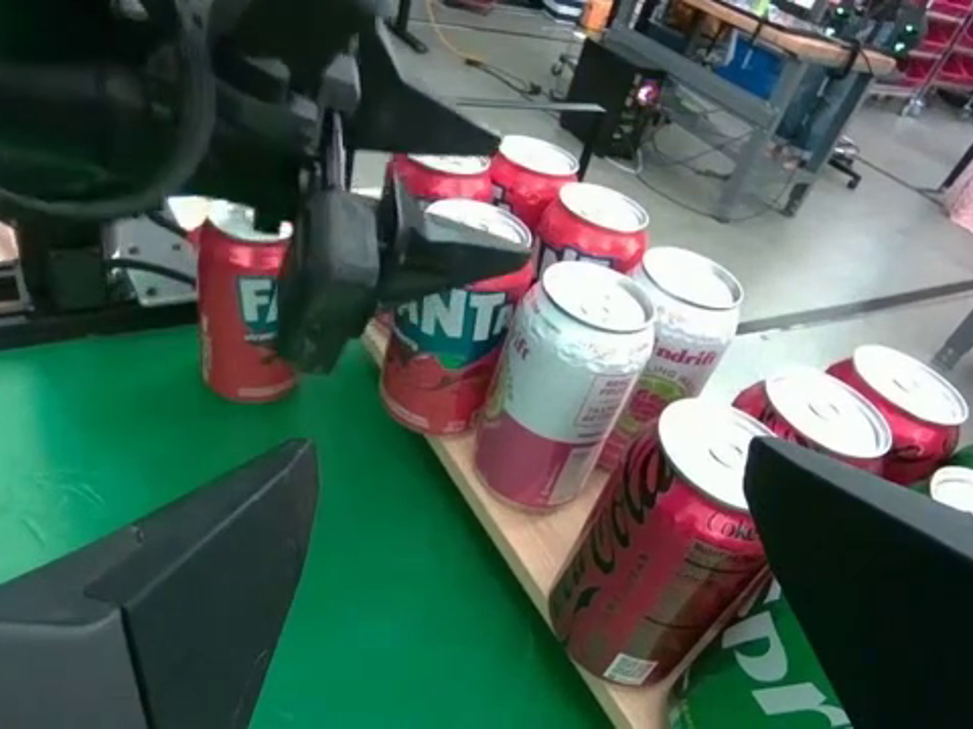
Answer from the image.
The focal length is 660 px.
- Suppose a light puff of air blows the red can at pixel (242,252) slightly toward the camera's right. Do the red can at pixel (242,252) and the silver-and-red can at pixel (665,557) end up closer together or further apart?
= closer together
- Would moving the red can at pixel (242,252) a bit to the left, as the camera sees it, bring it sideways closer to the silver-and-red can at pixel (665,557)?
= no
